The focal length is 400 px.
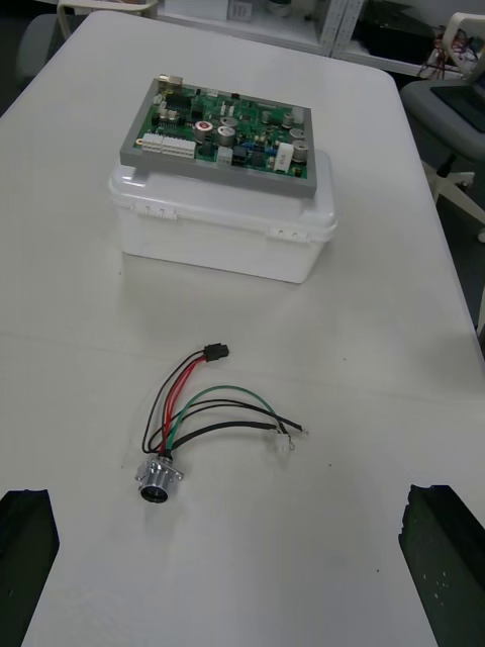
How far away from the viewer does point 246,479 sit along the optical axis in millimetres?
365

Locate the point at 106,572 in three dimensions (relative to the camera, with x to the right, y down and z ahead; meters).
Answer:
(-0.104, 0.198, 0.309)

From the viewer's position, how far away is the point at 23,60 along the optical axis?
119.8 centimetres

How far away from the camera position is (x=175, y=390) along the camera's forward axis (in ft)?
1.308

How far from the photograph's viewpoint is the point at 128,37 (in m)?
0.859

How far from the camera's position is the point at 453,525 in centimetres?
8.5

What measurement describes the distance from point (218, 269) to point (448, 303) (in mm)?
317

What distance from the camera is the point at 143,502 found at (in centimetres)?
34.1

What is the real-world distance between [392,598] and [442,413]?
7.71 inches

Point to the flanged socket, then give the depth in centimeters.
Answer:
(156, 478), 32.7 centimeters

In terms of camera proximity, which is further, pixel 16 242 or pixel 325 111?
pixel 325 111

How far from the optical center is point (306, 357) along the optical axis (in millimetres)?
452

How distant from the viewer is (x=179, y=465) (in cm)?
36.3

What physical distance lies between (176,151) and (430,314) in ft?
1.243

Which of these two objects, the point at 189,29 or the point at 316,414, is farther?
the point at 189,29

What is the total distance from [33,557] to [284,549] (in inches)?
11.60

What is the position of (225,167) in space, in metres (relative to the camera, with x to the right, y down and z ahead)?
(-0.013, -0.150, 0.384)

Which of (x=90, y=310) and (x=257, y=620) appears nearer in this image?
(x=257, y=620)

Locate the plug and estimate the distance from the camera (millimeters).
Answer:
[215, 352], 424 millimeters
